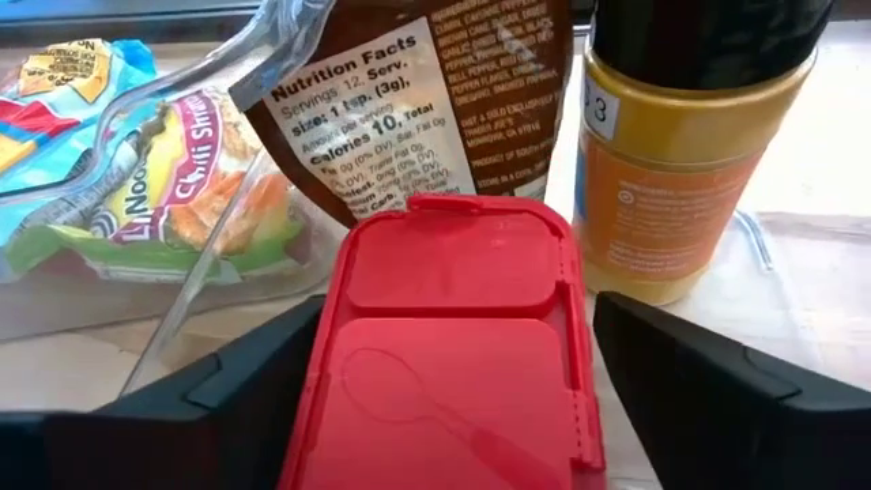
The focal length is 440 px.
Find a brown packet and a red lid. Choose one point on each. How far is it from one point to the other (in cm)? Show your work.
Brown packet: at (452, 115), depth ≈ 10.1 cm
Red lid: at (449, 400), depth ≈ 6.6 cm
Offset in the image plane ≈ 5.3 cm
Depth offset = 10.1 − 6.6 = 3.5 cm
Total distance = √(offset in the image plane² + depth offset²) = √(5.3² + 3.5²) = 6.4 cm
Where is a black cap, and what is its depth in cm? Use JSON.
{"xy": [694, 45], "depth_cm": 8.5}
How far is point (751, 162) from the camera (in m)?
0.11
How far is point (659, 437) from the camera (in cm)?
9.0
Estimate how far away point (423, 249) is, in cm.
8.4
